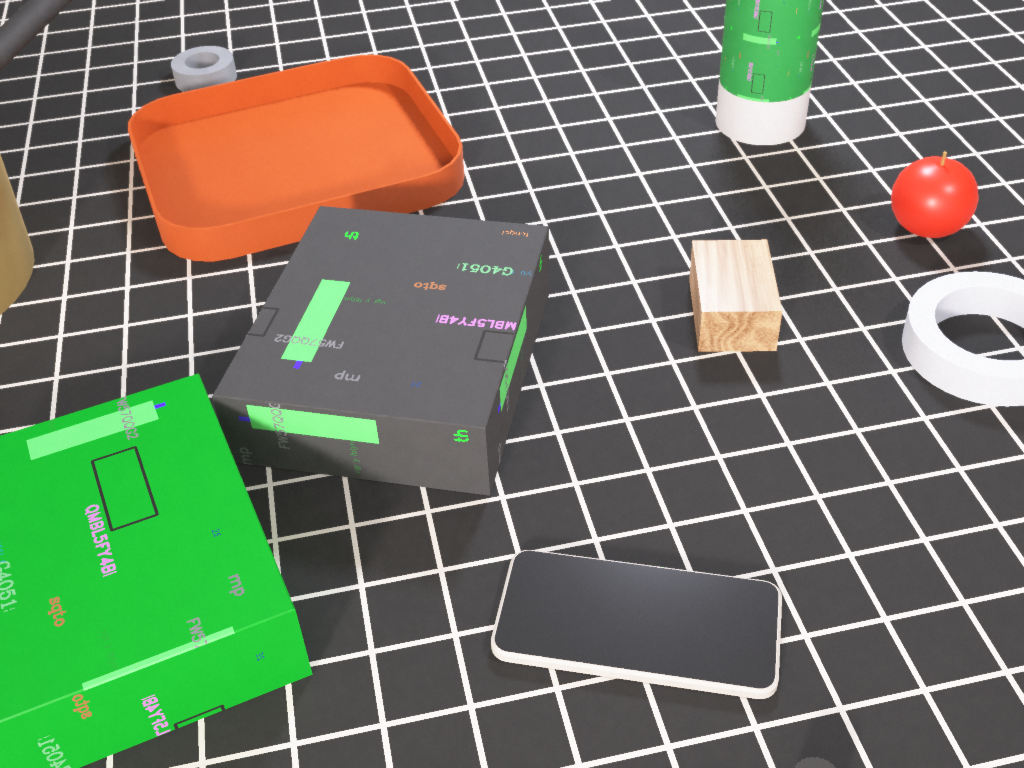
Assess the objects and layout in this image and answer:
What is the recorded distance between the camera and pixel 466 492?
0.716 m

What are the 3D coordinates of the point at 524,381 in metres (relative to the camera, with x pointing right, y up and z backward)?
(0.008, 0.002, -0.788)

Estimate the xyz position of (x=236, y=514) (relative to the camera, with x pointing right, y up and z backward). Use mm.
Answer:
(-147, -70, -634)

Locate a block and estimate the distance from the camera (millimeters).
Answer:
(734, 296), 791 millimeters

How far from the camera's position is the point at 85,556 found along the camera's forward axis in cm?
61.6

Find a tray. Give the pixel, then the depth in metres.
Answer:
(291, 154), 1.004 metres

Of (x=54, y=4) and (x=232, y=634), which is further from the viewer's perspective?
(x=54, y=4)

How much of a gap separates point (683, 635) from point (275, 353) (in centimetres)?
29.9

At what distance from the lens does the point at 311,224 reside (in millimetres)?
830

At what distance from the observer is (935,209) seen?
85.2 centimetres

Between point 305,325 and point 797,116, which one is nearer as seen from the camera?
point 305,325

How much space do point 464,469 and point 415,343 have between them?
0.087 meters

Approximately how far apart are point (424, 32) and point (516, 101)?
6.61 inches

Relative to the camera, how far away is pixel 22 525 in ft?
2.080

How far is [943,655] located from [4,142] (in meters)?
0.869

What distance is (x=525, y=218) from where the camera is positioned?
3.041 ft

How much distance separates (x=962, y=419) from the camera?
0.747m

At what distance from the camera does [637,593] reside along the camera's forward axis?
2.121ft
